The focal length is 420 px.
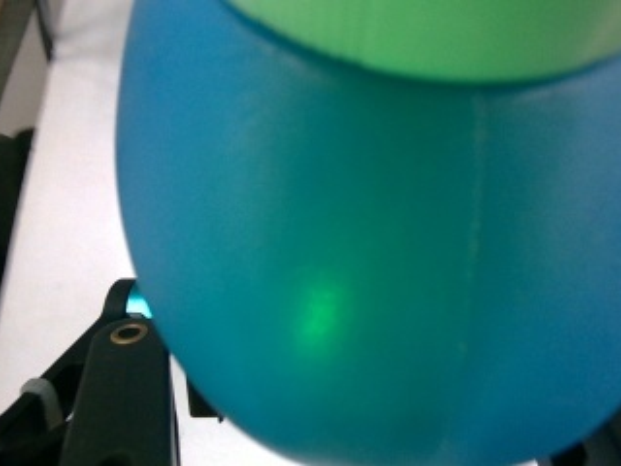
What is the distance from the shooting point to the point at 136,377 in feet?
0.227

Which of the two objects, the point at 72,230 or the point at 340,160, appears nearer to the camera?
the point at 340,160

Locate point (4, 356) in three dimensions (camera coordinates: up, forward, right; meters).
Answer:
(-0.079, 0.259, -0.196)

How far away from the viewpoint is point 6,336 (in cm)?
26.4

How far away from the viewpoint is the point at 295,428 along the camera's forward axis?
0.062 m

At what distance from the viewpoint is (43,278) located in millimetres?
282

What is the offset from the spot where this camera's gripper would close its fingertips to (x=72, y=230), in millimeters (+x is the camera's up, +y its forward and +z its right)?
(9, 186, -177)

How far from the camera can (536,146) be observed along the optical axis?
0.163 ft

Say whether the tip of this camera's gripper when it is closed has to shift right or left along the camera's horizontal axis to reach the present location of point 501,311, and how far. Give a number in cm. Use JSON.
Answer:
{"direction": "right", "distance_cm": 2.1}

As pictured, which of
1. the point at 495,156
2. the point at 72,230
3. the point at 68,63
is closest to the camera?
the point at 495,156

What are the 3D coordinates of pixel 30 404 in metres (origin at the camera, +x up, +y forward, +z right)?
(-0.030, 0.072, -0.050)

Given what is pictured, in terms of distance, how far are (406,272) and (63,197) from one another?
330 millimetres

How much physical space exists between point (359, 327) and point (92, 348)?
0.052 metres

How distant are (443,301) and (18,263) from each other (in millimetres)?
325

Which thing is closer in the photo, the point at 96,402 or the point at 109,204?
the point at 96,402

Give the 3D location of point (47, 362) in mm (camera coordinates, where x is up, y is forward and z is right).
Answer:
(-82, 257, -166)

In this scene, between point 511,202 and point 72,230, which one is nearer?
point 511,202

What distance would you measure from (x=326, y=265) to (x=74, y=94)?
392 millimetres

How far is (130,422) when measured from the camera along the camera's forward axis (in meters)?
0.060

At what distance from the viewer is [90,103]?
352mm

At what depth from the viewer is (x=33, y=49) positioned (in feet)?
4.653

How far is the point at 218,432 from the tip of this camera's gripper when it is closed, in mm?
176

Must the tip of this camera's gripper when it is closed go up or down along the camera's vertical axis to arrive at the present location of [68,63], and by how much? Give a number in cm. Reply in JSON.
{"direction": "up", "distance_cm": 16.3}

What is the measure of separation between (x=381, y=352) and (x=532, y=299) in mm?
20

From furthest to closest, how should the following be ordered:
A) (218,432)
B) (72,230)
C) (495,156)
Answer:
(72,230) > (218,432) > (495,156)

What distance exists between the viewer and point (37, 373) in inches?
9.95

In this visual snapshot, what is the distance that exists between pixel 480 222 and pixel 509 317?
0.013 meters
